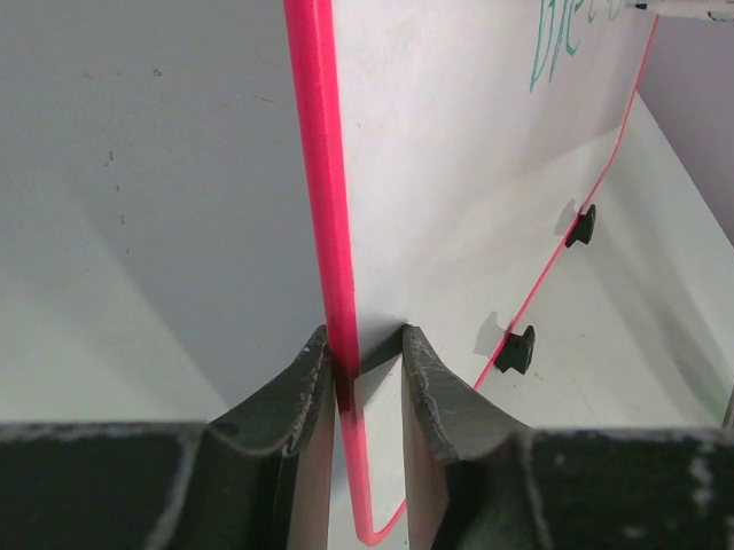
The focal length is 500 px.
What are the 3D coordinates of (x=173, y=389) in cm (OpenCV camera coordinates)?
(-8.1, 4.8, 20.8)

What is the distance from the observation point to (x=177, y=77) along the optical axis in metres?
0.260

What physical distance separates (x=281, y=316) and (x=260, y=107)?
0.124 metres

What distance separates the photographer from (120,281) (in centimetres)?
21.1

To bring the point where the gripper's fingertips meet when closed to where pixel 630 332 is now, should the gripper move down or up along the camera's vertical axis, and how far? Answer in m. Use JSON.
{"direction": "down", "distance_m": 0.031}

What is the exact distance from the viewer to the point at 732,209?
0.644 m

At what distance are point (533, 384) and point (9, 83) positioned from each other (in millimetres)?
329

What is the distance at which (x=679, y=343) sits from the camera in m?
0.458

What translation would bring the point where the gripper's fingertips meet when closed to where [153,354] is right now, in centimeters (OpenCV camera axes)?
(-9.1, 1.4, 5.9)

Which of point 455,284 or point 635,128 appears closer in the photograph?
point 455,284

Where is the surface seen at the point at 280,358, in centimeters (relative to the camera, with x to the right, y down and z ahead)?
(-4.2, 4.0, 23.9)

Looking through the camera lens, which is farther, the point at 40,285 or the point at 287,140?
the point at 287,140

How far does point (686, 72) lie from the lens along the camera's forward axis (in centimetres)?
61.4

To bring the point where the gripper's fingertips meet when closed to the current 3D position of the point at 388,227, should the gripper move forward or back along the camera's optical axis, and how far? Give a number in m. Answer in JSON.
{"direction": "back", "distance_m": 0.032}

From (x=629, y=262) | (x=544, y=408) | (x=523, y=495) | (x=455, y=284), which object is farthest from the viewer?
(x=629, y=262)

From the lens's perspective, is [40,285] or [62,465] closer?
[62,465]

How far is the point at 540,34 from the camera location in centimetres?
16.1

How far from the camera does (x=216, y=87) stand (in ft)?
0.891

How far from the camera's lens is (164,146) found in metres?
0.243

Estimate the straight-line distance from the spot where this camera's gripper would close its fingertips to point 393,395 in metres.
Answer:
0.023

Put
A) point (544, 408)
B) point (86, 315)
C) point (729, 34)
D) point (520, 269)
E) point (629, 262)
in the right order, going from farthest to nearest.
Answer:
point (729, 34) > point (629, 262) > point (544, 408) > point (520, 269) > point (86, 315)

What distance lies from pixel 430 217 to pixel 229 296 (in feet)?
0.432

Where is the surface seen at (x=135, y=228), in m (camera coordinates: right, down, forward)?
(-0.103, -0.021, 0.222)

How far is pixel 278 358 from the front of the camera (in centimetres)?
23.8

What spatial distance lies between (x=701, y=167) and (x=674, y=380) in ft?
1.202

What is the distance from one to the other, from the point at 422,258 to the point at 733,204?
0.693m

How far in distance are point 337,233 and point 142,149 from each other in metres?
0.177
